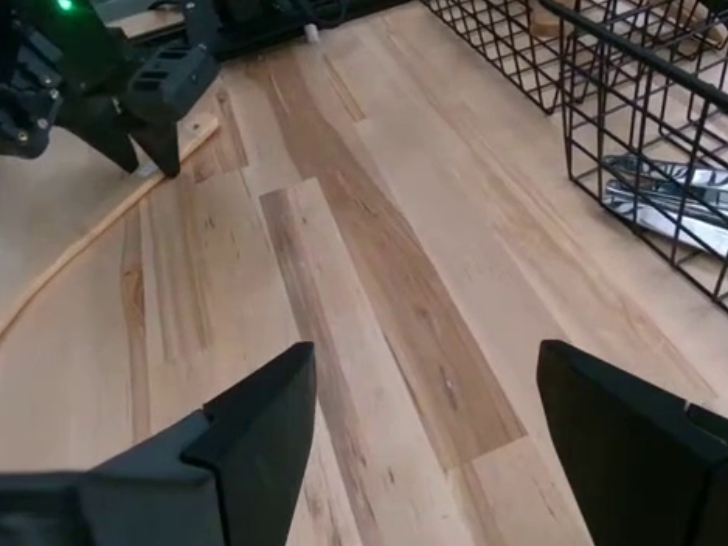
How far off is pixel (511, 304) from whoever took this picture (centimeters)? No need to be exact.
27 centimetres
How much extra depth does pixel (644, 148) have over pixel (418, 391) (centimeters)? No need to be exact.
8 centimetres
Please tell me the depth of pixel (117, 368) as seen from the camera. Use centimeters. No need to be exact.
30 centimetres
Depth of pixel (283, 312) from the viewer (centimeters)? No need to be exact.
30 centimetres
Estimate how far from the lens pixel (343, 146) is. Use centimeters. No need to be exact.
39 centimetres
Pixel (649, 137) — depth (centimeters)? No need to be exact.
34 centimetres
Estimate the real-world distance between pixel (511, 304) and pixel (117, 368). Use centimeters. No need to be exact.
23 centimetres
